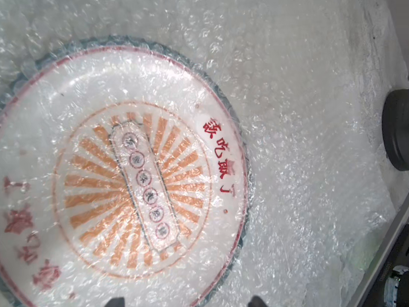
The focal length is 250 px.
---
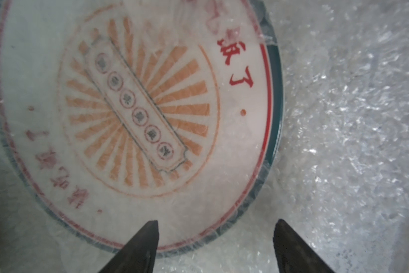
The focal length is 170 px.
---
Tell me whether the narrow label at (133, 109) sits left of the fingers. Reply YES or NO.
YES.
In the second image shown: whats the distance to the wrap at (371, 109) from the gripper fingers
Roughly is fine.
10 centimetres.
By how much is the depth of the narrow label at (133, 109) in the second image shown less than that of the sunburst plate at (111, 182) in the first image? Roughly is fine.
5 centimetres.
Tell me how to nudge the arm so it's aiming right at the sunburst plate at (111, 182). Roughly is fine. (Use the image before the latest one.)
Left 5 centimetres; up 0 centimetres.
